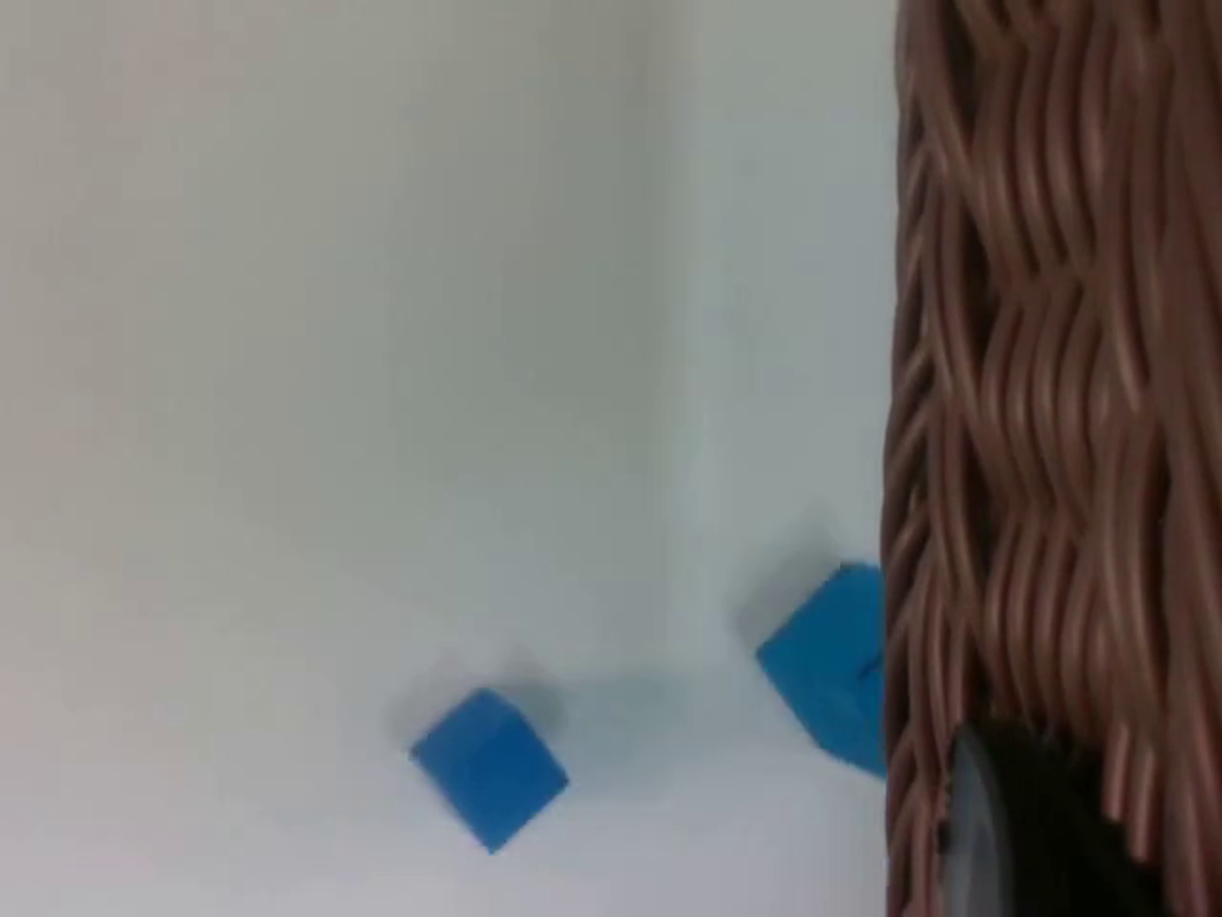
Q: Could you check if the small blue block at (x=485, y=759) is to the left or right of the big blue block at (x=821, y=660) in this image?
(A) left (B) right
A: A
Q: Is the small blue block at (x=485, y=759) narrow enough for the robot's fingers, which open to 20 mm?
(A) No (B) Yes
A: A
